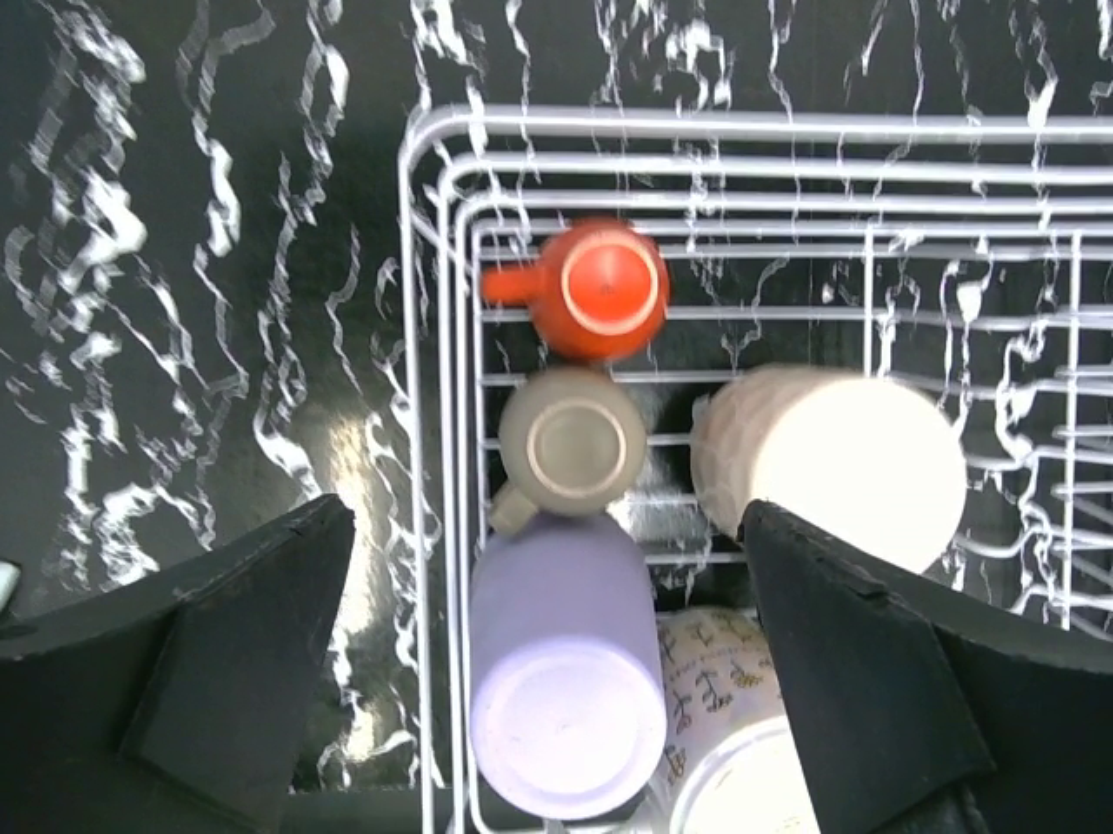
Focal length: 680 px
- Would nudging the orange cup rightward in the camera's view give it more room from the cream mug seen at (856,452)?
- No.
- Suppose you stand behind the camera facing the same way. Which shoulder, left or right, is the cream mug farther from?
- Left.
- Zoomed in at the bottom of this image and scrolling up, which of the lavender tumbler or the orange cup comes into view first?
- The lavender tumbler.
